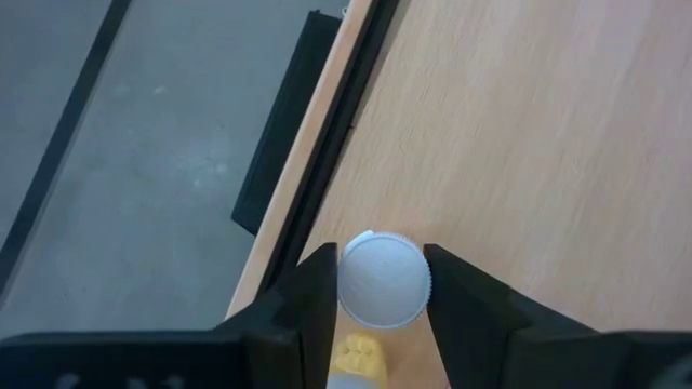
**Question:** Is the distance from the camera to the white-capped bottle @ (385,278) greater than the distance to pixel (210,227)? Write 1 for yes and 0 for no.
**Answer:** 0

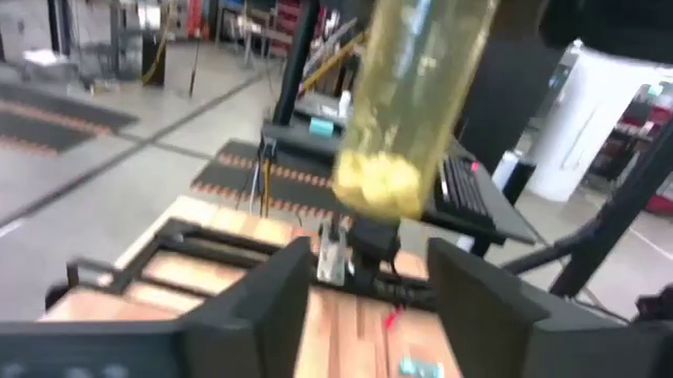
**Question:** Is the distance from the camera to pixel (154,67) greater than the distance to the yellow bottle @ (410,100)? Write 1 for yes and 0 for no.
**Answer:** 1

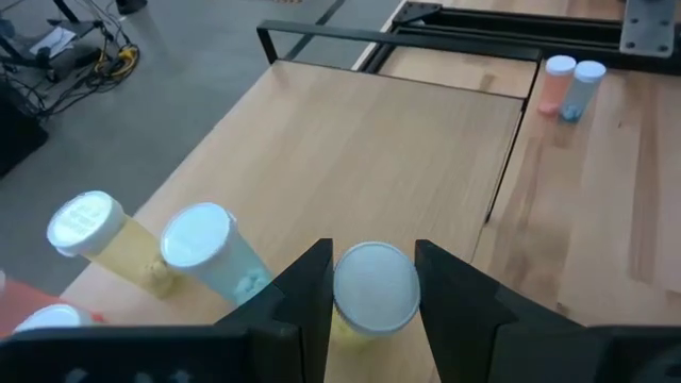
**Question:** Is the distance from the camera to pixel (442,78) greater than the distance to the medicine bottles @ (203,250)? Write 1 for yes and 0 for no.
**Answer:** 1

